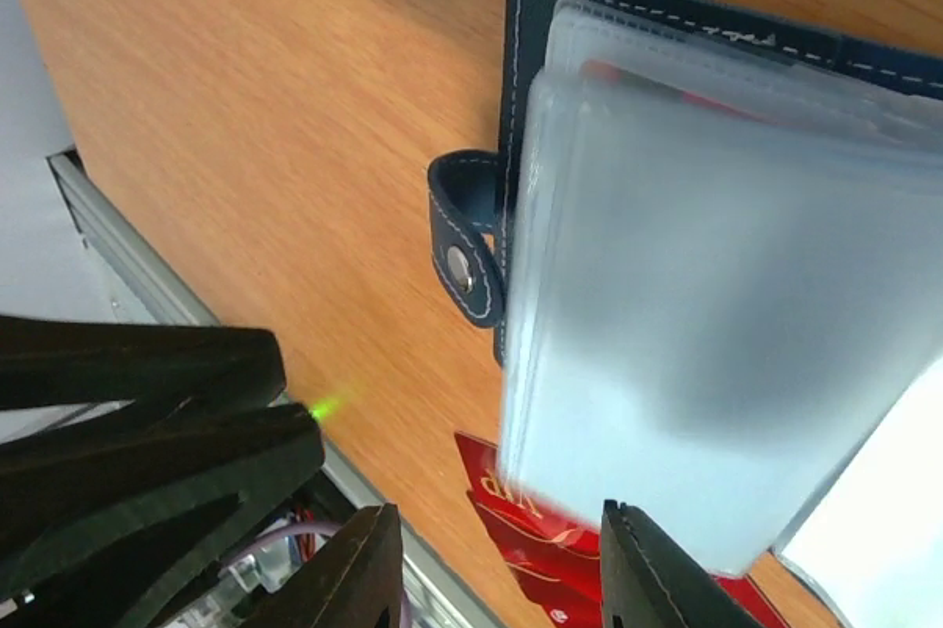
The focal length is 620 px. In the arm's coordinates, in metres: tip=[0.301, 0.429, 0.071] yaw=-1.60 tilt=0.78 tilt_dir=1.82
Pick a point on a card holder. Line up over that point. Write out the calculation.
Card holder: pixel (472, 182)
Where the gripper would land: (619, 427)
Gap right in the image ≈ -0.054 m
Gap up in the image ≈ 0.026 m
Image right, in the arm's axes = (cos(yaw), sin(yaw)) = (cos(-1.60), sin(-1.60)) = (-0.029, -1.000)
Image up, in the arm's axes = (-sin(yaw), cos(yaw)) = (1.000, -0.029)
Move = gap right × image right + gap up × image up = -0.054 × (-0.029, -1.000) + 0.026 × (1.000, -0.029) = (0.028, 0.053) m
New position = tip + move = (0.301, 0.429) + (0.028, 0.053) = (0.329, 0.482) m
Distance to move = √(0.028² + 0.053²) = 0.060 m
Lined up already (within 0.02 m)? 0.060 ≥ 0.02, so no
